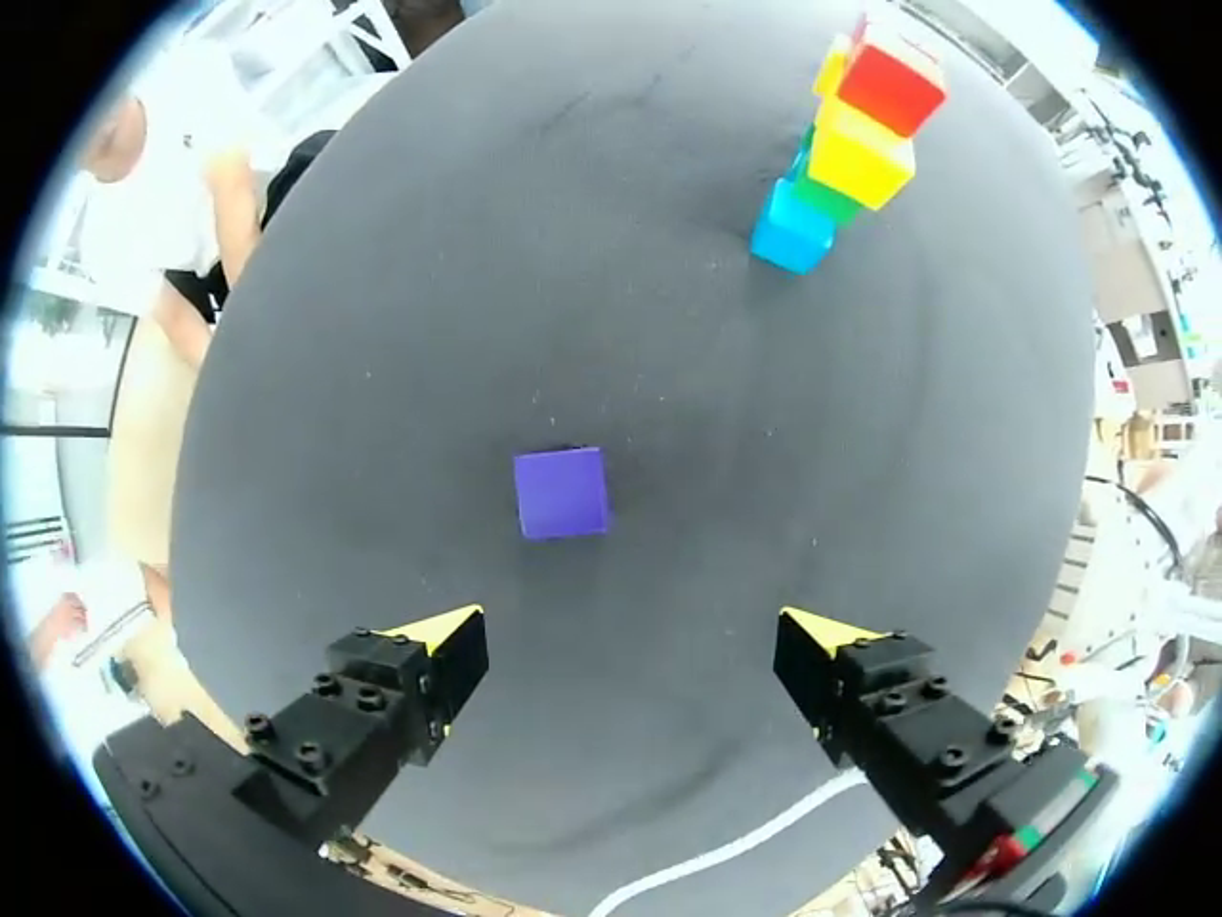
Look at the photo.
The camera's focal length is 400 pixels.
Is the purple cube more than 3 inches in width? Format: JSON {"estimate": false}
